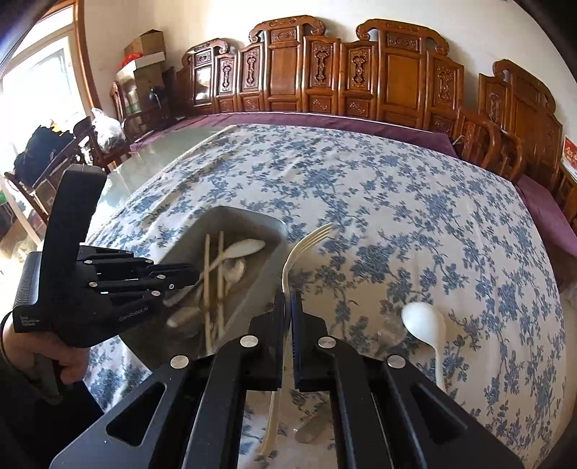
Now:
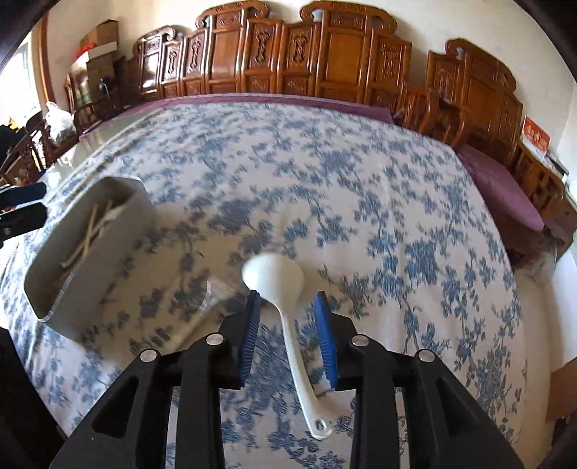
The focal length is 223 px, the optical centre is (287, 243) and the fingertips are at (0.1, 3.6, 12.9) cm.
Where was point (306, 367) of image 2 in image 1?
[447, 391]
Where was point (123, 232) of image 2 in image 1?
[270, 278]
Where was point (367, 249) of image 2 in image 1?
[475, 294]
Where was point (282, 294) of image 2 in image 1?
[439, 340]
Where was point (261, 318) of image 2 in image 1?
[413, 357]
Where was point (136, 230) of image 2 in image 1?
[277, 273]
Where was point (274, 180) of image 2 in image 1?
[397, 225]
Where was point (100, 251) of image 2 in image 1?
[254, 297]
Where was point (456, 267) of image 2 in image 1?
[527, 305]
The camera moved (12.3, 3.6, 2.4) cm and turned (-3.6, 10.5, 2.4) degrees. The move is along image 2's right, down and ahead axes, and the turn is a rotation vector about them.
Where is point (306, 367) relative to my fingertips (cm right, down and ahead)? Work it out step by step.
Match in image 1: (447, 391)
Lens distortion: too large to triangulate
Estimated depth ≈ 15.6 cm
Right of the camera ≈ 1.6 cm
Down from the camera ≈ 9.8 cm
From the fingertips = (right, down, depth) - fingertips = (1.6, 9.8, 15.6) - (0.1, 3.6, 12.9) = (1.5, 6.2, 2.7) cm
Between the fingers? no
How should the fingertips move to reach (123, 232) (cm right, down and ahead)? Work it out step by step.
Match in image 1: (270, 278)
Lens distortion: too large to triangulate
Estimated depth ≈ 19.8 cm
Right of the camera ≈ -18.2 cm
Down from the camera ≈ -1.2 cm
From the fingertips = (right, down, depth) - fingertips = (-18.2, -1.2, 19.8) - (0.1, 3.6, 12.9) = (-18.3, -4.8, 6.9) cm
Between the fingers? no
